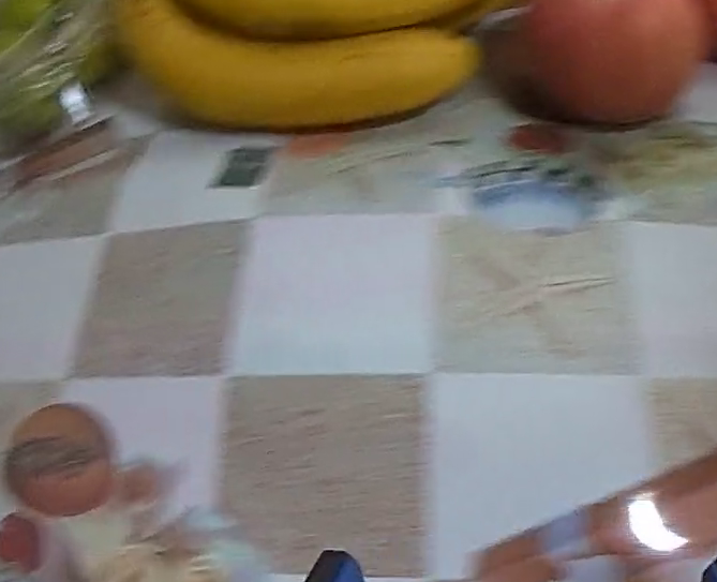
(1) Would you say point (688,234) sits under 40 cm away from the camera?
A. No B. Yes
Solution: B
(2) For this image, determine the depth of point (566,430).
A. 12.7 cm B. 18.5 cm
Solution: B
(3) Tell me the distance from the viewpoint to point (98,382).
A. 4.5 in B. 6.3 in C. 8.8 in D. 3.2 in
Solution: C
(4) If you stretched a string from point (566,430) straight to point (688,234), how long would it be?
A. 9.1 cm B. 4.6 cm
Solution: A
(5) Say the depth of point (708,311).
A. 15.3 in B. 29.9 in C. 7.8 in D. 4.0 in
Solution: C
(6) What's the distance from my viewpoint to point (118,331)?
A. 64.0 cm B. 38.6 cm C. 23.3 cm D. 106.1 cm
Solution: C
